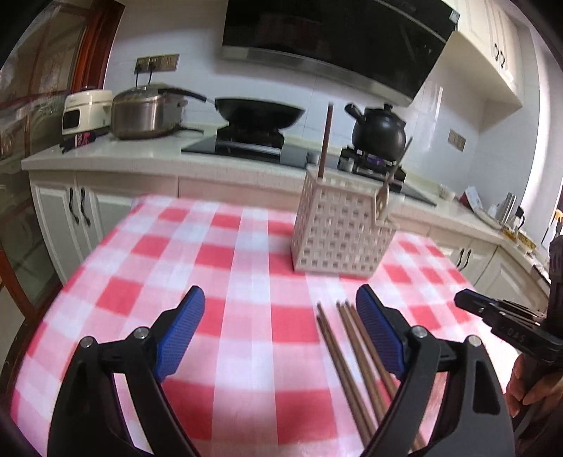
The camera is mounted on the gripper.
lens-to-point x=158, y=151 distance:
47.2 cm.
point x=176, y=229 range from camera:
36.4 cm.
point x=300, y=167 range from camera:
53.0 cm.
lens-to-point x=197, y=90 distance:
81.3 cm.
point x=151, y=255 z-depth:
29.0 cm.
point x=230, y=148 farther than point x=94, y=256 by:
33.5 cm.
